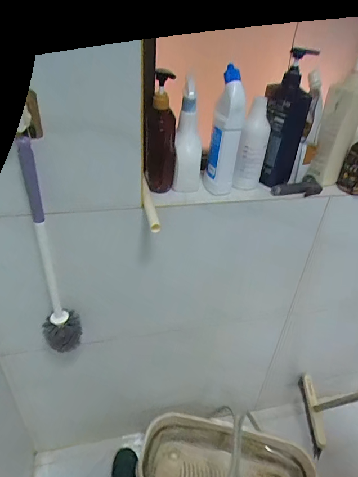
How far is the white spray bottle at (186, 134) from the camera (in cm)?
74.5
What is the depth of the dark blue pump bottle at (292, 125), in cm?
78.7
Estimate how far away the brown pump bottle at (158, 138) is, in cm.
71.5
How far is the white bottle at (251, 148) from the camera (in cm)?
77.7
